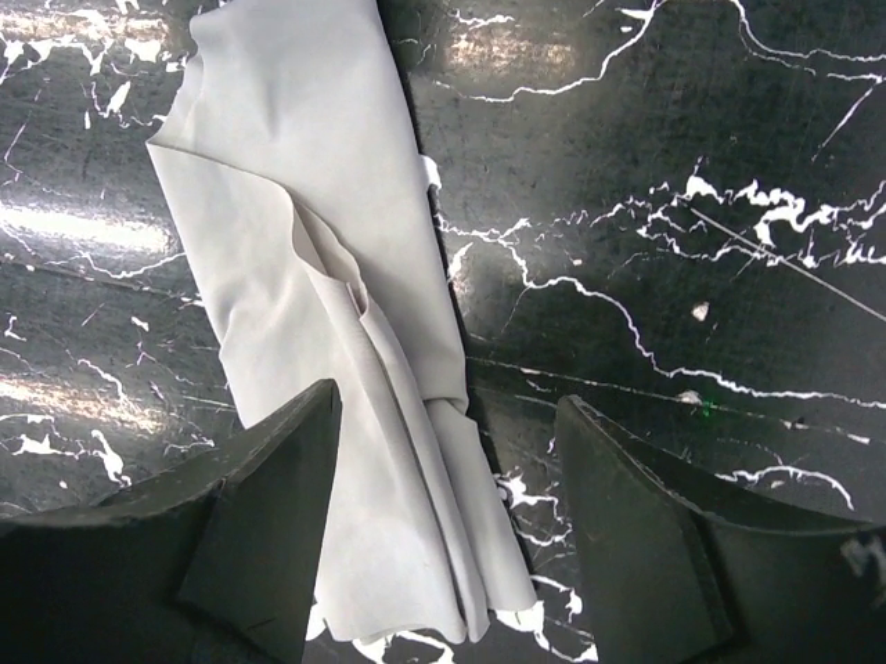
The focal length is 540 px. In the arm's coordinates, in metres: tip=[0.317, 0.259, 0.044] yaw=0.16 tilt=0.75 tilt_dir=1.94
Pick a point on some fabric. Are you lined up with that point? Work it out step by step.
Fabric: at (284, 152)
Going straight down, the gripper lands at: (461, 382)
Offset right in the picture ≈ -0.062 m
Offset up in the picture ≈ 0.077 m
Picture right, in the arm's axes = (cos(yaw), sin(yaw)) = (cos(0.16), sin(0.16)) = (0.987, 0.159)
Picture up, in the arm's axes = (-sin(yaw), cos(yaw)) = (-0.159, 0.987)
Move = offset right · picture right + offset up · picture up = -0.062 · (0.987, 0.159) + 0.077 · (-0.159, 0.987) = (-0.073, 0.066) m
Target = tip + move = (0.317, 0.259) + (-0.073, 0.066) = (0.244, 0.325) m
Length of the move = √((-0.073)² + 0.066²) = 0.098 m
Lined up (within 0.02 m)? 0.098 ≥ 0.02, so no
